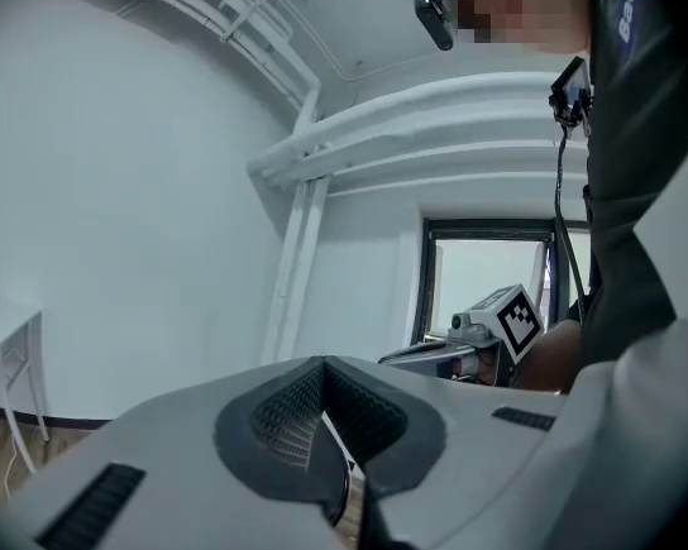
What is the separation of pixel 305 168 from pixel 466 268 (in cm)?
142.3

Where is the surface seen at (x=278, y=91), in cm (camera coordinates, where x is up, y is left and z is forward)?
(195.6, 63.6, 145.5)

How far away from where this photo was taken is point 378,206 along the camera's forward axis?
4.290 feet

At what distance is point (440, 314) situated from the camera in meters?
1.429

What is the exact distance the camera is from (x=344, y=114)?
835mm

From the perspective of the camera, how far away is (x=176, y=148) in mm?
834

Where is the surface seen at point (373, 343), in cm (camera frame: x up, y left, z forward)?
(-42.0, -18.7, 115.0)

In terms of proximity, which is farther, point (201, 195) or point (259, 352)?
point (259, 352)

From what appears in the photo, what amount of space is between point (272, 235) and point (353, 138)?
3.460ft

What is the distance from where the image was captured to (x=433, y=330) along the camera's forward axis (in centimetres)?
142.3

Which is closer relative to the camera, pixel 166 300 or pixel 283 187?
pixel 166 300

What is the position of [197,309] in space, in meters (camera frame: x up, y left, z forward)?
(-0.252, 1.010, 1.102)

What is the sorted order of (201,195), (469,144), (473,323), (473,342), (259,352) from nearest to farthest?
(473,342)
(473,323)
(469,144)
(201,195)
(259,352)

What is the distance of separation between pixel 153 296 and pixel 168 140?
1037mm

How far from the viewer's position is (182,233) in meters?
0.978

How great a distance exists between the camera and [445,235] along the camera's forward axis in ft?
4.406

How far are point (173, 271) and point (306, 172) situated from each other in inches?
45.92

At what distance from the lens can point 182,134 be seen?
84.2 cm

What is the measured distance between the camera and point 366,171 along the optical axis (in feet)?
4.292

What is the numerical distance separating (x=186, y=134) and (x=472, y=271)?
2305 mm

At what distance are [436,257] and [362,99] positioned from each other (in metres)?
1.544

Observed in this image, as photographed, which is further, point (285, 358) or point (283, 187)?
point (283, 187)

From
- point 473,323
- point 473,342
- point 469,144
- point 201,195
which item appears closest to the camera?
point 473,342
